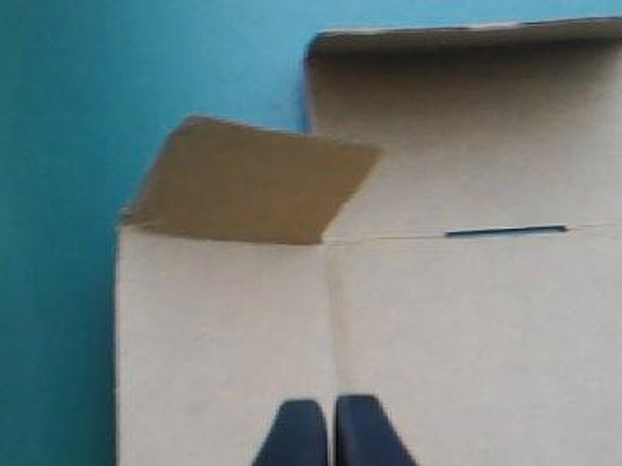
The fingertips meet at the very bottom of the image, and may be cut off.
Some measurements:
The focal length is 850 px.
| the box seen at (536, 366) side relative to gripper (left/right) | right |
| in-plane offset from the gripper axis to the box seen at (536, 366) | right by 94 millimetres; down by 114 millimetres |
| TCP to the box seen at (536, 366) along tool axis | 228 millimetres |
